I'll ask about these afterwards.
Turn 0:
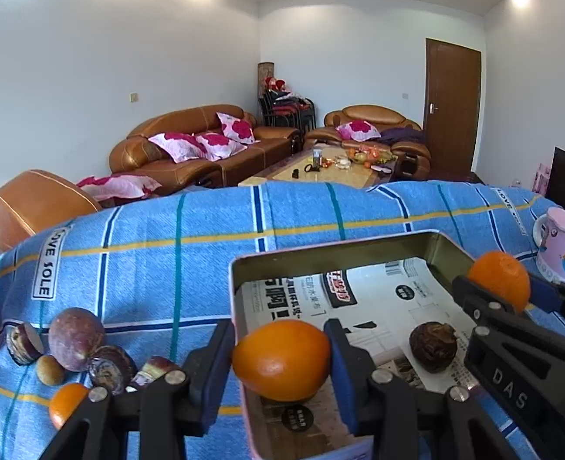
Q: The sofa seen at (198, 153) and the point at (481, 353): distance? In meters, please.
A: 2.193
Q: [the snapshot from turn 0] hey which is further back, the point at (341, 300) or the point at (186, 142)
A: point at (186, 142)
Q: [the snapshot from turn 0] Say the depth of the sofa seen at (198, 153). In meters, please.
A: 2.024
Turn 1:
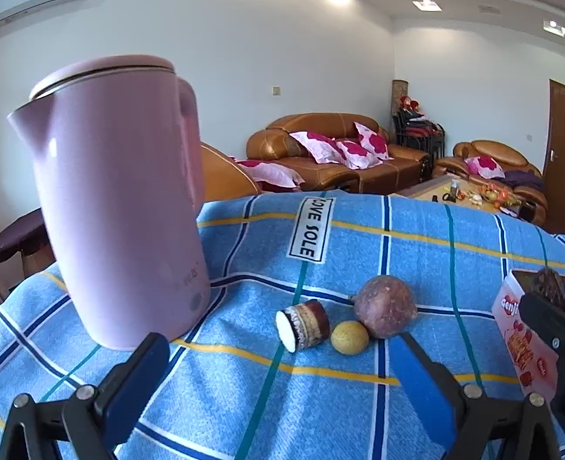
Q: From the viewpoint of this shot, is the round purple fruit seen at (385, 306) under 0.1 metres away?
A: No
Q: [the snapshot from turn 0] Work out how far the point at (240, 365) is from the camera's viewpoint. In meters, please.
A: 0.091
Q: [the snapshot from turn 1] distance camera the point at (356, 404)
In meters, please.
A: 0.136
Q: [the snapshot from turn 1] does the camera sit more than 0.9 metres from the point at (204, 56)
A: Yes
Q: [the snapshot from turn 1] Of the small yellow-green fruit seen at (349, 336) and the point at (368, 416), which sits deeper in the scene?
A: small yellow-green fruit seen at (349, 336)
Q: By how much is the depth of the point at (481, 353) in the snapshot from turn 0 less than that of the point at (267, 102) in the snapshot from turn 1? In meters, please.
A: 2.281
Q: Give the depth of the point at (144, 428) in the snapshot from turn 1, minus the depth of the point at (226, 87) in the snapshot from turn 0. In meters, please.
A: -3.093
